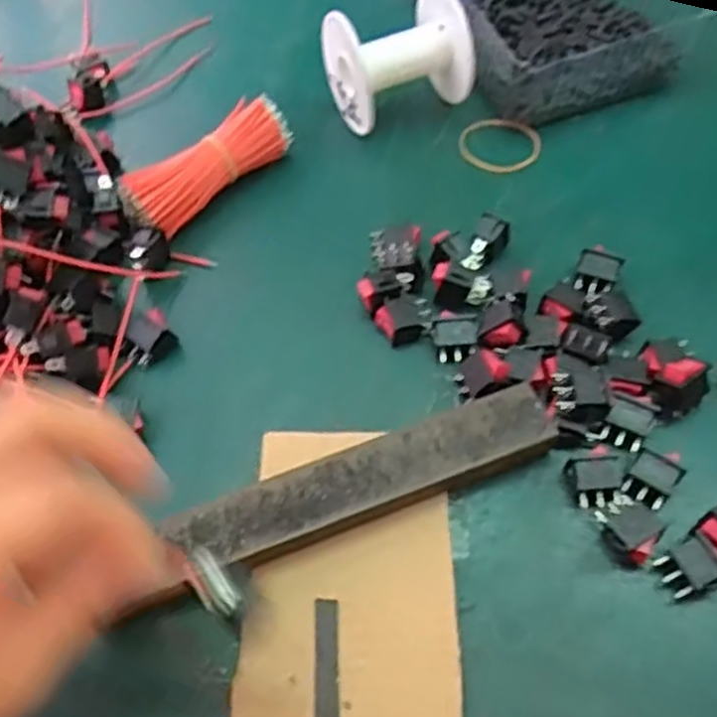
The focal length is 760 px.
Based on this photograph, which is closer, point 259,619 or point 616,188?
point 259,619

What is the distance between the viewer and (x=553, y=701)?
278 millimetres

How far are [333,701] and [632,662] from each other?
113 millimetres

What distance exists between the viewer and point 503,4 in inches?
19.90

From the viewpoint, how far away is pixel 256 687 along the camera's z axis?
285 mm

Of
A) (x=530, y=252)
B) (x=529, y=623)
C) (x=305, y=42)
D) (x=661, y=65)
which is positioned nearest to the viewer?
(x=529, y=623)

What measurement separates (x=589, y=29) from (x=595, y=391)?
274 millimetres

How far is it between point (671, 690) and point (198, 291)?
0.919 feet

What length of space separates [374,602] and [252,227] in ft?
0.709

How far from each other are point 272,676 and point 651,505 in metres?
0.168

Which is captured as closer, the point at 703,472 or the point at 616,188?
the point at 703,472

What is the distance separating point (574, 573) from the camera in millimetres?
307

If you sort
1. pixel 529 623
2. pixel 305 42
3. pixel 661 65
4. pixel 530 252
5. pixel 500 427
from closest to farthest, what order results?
pixel 529 623, pixel 500 427, pixel 530 252, pixel 661 65, pixel 305 42

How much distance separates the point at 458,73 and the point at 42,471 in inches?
13.19

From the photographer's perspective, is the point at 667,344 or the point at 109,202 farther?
the point at 109,202

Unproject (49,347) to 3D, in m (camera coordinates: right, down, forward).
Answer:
(-0.138, -0.005, 0.339)

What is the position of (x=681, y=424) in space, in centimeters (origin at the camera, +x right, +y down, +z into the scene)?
(14.6, 3.0, 34.4)

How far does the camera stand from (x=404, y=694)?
28.3 cm

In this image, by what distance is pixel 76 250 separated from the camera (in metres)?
0.378

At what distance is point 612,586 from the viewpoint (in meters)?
0.303

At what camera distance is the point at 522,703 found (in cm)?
27.8

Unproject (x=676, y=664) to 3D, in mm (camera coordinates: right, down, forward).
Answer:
(119, 115, 282)

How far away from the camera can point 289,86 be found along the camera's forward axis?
1.582 feet
